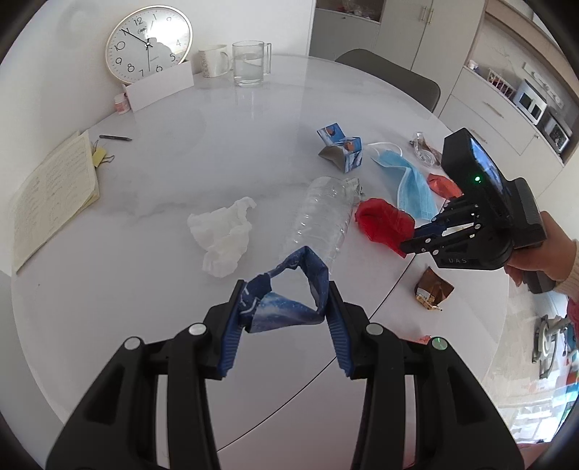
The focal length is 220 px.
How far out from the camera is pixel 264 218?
0.941 ft

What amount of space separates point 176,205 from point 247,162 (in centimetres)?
12.8

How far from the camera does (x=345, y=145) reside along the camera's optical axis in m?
0.312

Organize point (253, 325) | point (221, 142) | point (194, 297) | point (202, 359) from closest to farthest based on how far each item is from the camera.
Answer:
point (202, 359) → point (253, 325) → point (194, 297) → point (221, 142)

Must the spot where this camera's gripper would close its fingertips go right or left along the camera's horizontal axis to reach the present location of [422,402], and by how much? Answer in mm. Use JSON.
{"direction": "right", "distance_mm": 46}

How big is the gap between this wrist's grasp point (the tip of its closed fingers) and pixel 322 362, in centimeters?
13.1

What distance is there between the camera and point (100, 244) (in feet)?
0.810

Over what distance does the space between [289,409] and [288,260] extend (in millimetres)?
176

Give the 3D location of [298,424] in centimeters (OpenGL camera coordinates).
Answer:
(1.4, -19.6, -17.0)

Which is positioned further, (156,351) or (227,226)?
(227,226)

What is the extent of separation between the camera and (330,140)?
1.087ft

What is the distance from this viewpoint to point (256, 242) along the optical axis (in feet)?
0.882

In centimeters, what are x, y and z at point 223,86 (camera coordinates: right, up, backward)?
(-16.6, 40.0, -48.5)

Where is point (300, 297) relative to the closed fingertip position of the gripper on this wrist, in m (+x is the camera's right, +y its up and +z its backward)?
(0.017, -0.034, -0.112)

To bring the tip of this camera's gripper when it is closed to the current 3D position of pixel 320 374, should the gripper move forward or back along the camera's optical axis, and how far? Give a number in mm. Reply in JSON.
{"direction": "forward", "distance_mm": 69}

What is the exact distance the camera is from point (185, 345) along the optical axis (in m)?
0.063

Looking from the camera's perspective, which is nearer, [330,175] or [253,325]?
[253,325]

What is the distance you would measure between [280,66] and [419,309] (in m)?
0.777

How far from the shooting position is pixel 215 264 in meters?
0.235

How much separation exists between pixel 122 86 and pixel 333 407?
2.689ft

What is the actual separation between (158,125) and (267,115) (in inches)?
9.56

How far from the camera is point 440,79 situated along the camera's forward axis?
113.4 centimetres

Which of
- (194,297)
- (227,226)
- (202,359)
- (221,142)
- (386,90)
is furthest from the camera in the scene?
(386,90)

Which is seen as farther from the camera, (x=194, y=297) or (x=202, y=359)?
(x=194, y=297)

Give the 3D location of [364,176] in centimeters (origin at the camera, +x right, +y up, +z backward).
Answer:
(12.9, 9.7, -34.1)

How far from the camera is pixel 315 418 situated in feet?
0.571

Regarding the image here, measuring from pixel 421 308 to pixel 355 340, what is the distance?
0.234m
